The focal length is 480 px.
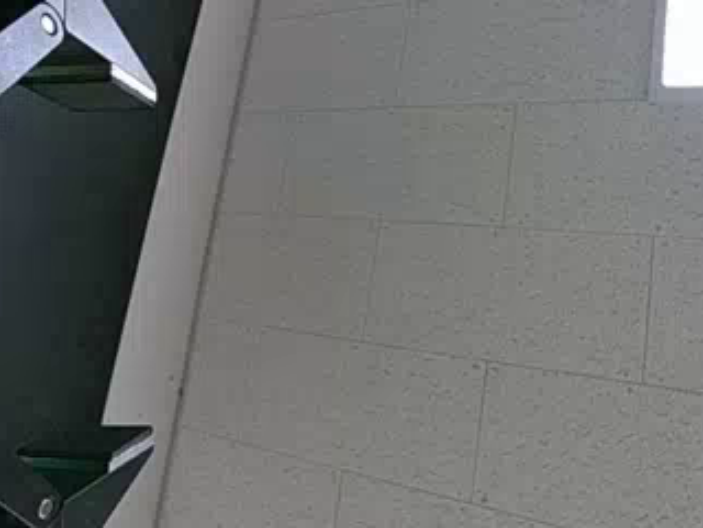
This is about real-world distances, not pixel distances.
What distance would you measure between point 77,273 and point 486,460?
35.82 inches

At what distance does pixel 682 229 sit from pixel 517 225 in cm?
31.8

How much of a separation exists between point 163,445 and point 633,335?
114.6cm

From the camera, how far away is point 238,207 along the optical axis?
1325mm

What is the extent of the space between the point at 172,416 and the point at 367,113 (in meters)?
0.940

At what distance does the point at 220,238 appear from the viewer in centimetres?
133.0

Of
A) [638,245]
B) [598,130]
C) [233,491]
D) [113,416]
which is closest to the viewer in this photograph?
[638,245]

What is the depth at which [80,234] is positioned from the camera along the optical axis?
37.91 inches

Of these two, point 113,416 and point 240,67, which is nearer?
point 113,416

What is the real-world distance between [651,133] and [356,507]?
102.8 centimetres

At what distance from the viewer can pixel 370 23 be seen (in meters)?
1.269

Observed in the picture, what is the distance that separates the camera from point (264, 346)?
3.994ft

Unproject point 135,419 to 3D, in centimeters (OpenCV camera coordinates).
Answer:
(-51.3, 36.9, 114.9)

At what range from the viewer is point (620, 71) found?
3.278ft

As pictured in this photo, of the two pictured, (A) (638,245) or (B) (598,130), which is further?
(B) (598,130)

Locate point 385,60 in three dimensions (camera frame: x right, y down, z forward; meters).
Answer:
(0.090, -0.528, 1.231)

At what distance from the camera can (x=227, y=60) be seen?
133.3 cm

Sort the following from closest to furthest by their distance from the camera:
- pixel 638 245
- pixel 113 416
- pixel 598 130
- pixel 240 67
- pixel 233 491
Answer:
1. pixel 638 245
2. pixel 598 130
3. pixel 113 416
4. pixel 233 491
5. pixel 240 67

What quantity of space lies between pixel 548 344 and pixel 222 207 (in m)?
0.914

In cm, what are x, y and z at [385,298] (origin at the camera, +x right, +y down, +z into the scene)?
(8.2, 8.0, 111.6)

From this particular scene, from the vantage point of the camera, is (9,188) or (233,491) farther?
(233,491)

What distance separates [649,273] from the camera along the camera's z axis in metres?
0.911

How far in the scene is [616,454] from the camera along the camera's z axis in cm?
87.8
